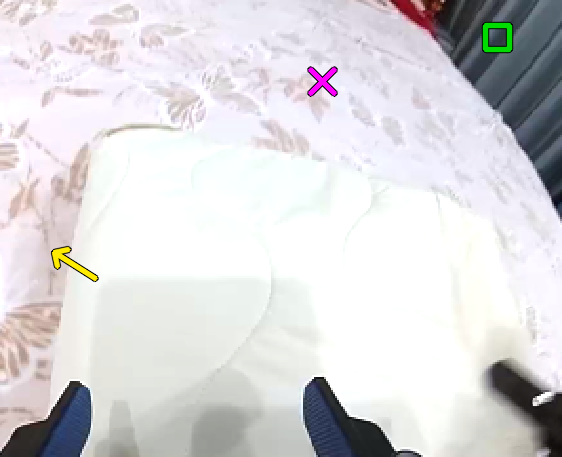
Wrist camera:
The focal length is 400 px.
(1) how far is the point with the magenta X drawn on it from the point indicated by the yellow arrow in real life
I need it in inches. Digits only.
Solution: 19.7
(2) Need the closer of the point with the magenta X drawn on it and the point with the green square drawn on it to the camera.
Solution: point with the magenta X drawn on it
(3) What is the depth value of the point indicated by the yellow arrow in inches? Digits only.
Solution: 10.0
